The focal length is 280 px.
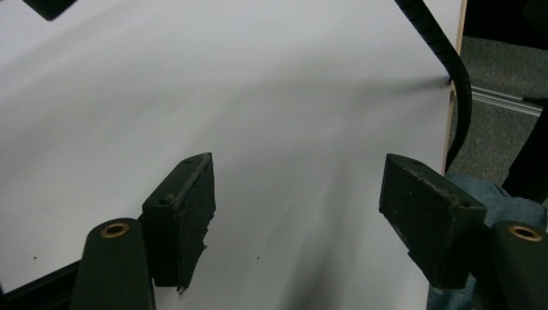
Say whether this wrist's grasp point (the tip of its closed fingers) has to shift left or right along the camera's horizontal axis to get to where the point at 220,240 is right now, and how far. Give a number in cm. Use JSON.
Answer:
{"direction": "left", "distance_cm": 3.6}

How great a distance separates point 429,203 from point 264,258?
0.264 feet

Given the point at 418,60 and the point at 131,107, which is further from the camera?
the point at 418,60

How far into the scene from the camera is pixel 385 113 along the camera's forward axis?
0.191 metres

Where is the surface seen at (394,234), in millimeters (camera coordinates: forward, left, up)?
(137, -60, -39)

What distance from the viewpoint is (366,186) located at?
0.507ft

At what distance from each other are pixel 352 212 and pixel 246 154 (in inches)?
2.74

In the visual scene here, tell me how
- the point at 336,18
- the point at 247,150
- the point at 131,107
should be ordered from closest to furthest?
the point at 247,150 < the point at 131,107 < the point at 336,18

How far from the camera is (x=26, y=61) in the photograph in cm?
24.0

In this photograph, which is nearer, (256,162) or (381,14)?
(256,162)

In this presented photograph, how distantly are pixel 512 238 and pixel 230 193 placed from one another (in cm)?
11.9

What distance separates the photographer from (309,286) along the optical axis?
0.123m

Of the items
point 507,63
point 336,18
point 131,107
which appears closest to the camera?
point 131,107

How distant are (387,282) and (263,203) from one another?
0.226ft

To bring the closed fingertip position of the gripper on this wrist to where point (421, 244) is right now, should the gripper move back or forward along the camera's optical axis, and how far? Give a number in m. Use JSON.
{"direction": "back", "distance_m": 0.034}

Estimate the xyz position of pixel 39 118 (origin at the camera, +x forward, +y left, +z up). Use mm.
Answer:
(195, 164, 26)

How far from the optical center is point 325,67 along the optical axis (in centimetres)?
22.3

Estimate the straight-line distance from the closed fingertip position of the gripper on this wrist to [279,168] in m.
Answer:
0.051

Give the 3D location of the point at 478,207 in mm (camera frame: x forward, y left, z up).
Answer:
(67, -50, -13)

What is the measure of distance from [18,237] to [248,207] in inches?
4.60

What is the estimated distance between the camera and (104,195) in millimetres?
154

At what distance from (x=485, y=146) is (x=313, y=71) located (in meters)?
1.002

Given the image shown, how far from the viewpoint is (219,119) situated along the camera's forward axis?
0.623 feet

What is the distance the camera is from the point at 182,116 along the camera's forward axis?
0.192m

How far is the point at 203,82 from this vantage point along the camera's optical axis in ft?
0.708

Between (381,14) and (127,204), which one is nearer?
(127,204)

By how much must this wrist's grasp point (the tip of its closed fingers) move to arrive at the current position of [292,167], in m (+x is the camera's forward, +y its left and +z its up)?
(0.051, -0.001, -0.001)
